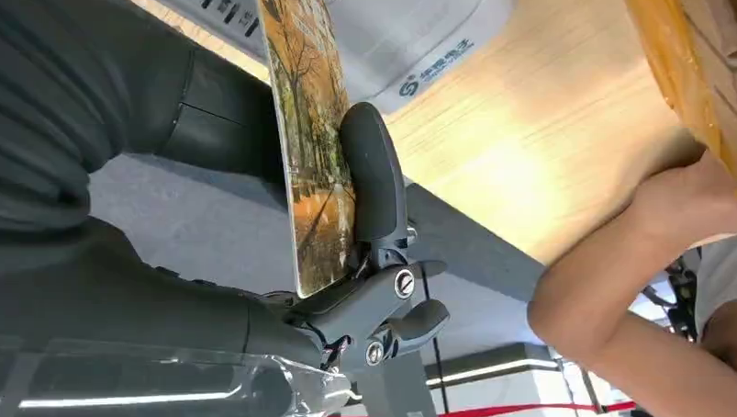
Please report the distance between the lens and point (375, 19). 0.139 metres
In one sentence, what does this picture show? A dark robotic gripper holds a thin card printed with an autumn forest scene beside a light wooden surface, with a person's bare arm on the right.
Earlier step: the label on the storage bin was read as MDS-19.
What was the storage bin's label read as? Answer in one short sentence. The storage bin's label was read as MDS-19.
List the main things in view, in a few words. gripper, forest picture card, grey plastic container, wooden surface, person's arm
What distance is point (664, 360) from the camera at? 0.455 metres
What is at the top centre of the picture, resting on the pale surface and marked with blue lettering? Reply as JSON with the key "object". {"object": "grey plastic container"}
